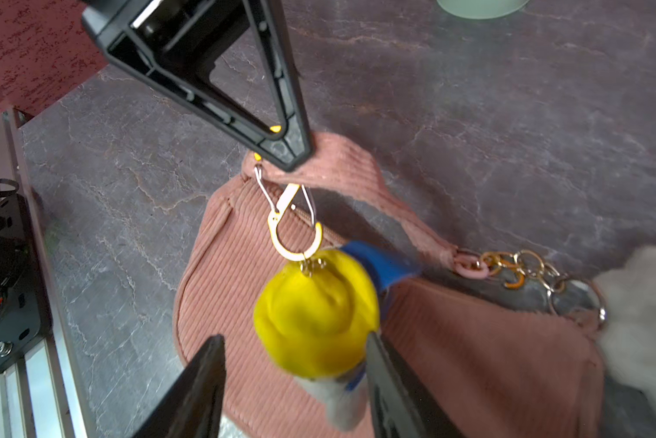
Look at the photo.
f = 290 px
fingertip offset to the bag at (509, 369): Right 4.9 in, down 2.9 in and forward 1.7 in.
